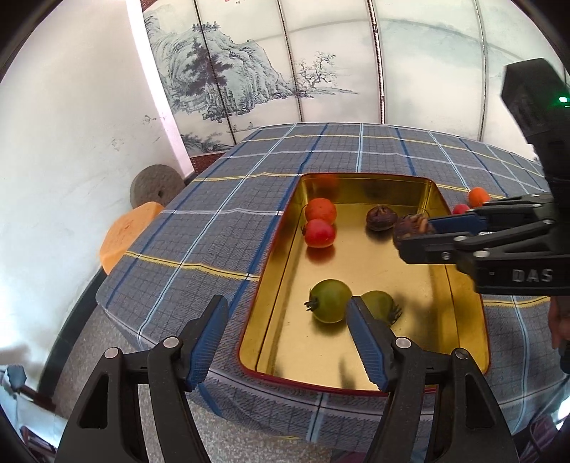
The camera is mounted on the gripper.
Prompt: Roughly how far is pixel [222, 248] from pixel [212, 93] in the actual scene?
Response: 52.3 inches.

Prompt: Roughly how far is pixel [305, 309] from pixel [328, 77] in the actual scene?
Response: 41.8 inches.

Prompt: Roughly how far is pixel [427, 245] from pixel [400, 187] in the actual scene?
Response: 6.2 inches.

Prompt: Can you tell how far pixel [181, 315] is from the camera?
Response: 8.2 inches.

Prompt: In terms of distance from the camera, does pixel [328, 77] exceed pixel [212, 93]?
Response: No.

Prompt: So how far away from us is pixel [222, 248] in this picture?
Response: 10.6 inches.

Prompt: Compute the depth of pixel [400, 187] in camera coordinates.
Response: 9.6 inches.

